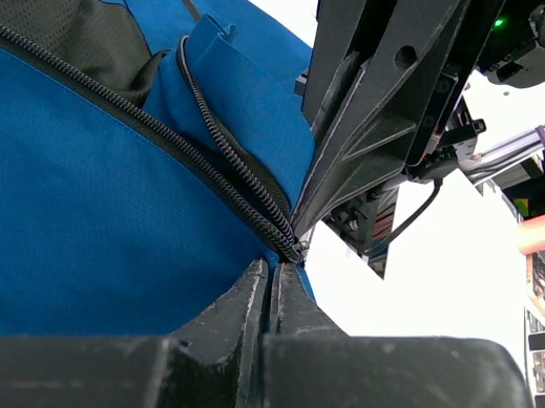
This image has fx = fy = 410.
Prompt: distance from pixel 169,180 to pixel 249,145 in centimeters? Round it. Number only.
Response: 4

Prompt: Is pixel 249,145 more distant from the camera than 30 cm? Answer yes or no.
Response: No.

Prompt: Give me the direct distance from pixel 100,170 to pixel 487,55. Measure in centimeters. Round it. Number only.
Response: 24

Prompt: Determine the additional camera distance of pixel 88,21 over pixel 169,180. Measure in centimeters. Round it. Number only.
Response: 9

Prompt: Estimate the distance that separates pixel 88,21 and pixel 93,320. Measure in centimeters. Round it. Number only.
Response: 18

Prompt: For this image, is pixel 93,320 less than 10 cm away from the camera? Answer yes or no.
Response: No.

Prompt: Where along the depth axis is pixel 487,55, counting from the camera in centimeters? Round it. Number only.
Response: 26

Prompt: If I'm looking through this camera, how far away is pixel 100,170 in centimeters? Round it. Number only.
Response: 17

